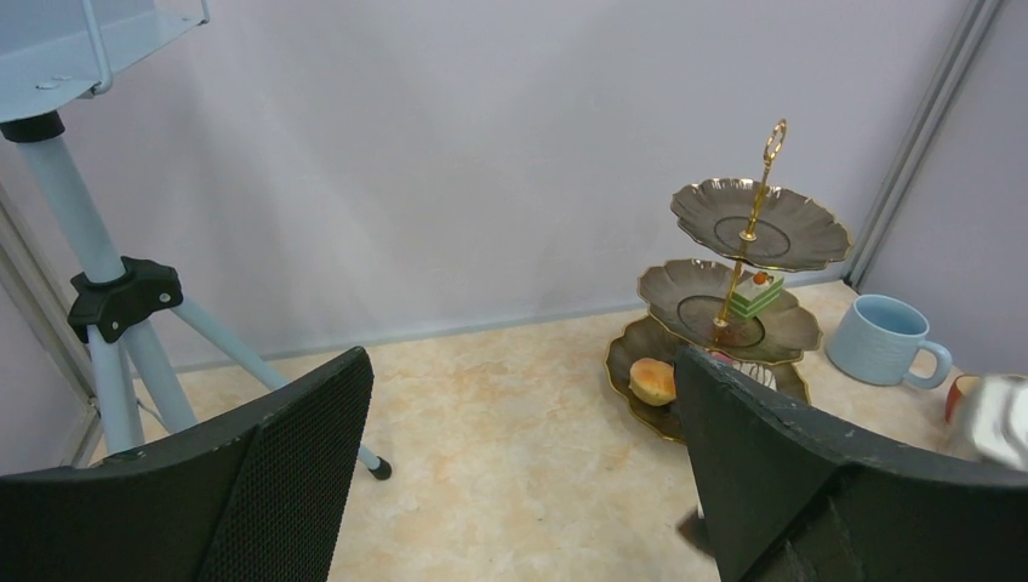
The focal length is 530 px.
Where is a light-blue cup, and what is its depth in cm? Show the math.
Location: (875, 344)
Edge pixels: (875, 384), (913, 308)
Apparent size = sqrt((913 - 875)**2 + (384 - 308)**2) = 85 px
Actual size ~ 11.6 cm
Distance from the camera = focal length * actual size / apparent size = 530 * 11.6 / 85 = 72.3 cm
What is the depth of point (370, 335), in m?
0.758
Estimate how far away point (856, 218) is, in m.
0.878
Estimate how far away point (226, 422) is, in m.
0.092
